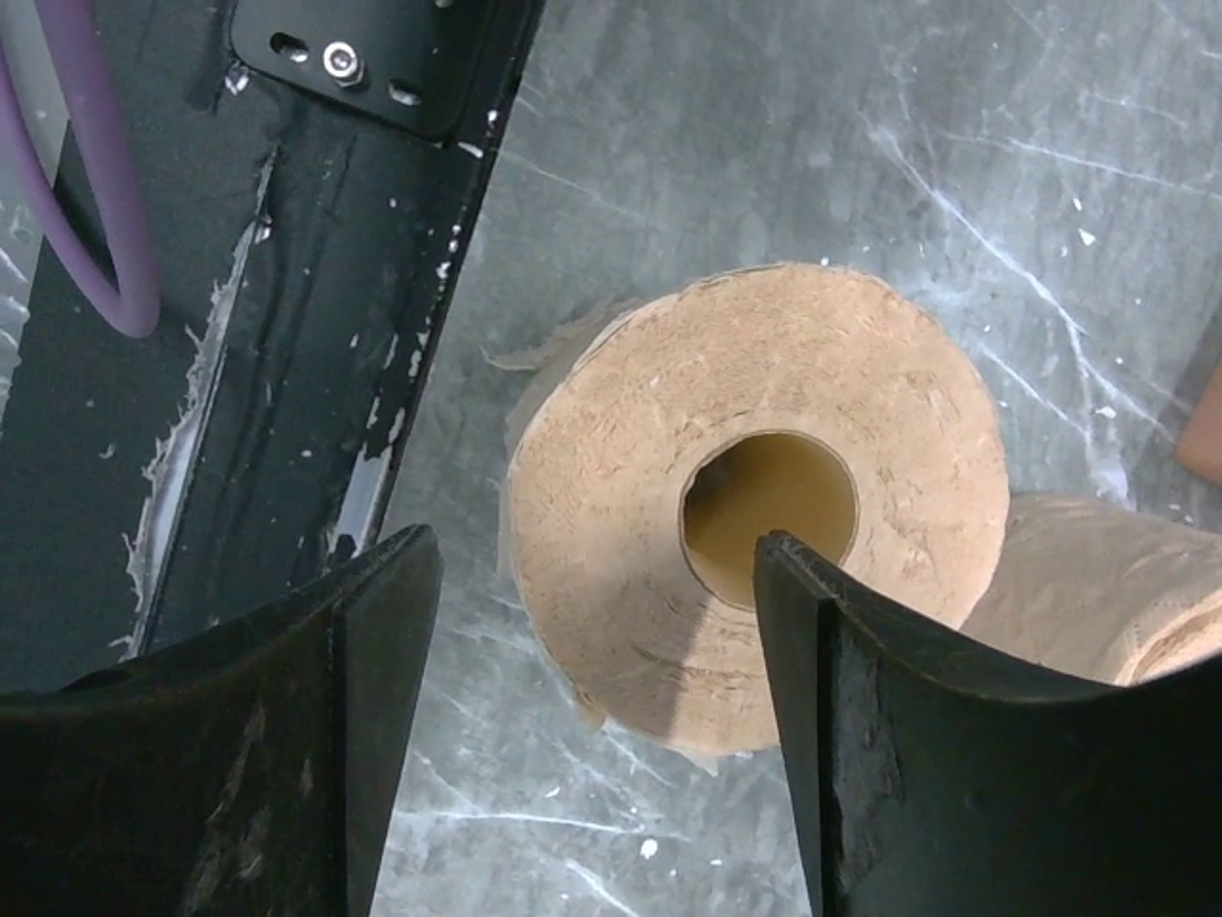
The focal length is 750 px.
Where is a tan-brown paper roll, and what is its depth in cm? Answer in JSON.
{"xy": [846, 419], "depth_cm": 16.3}
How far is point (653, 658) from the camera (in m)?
0.167
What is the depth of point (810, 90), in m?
0.254
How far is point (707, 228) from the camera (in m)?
0.257
